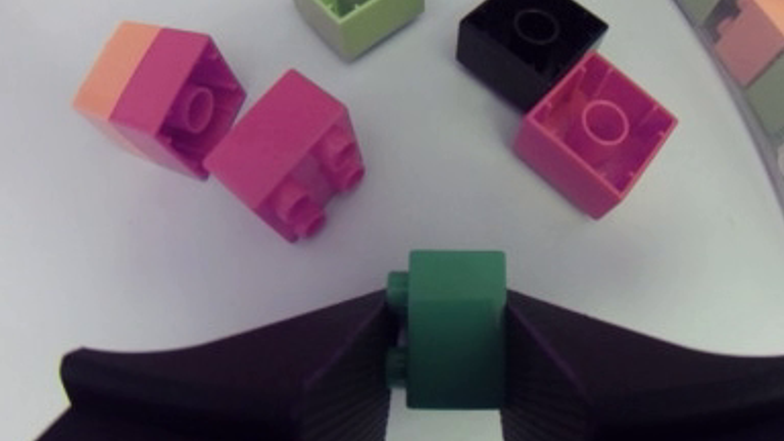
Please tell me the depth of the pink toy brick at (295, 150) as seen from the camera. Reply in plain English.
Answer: It's about 10 cm away.
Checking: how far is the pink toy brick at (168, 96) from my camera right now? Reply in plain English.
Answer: Depth: 10 cm.
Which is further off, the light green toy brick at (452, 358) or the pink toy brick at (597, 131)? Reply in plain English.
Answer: The pink toy brick is more distant.
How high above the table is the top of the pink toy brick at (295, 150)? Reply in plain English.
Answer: It reaches 3 cm.
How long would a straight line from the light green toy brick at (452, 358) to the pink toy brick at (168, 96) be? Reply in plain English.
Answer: ~9 cm
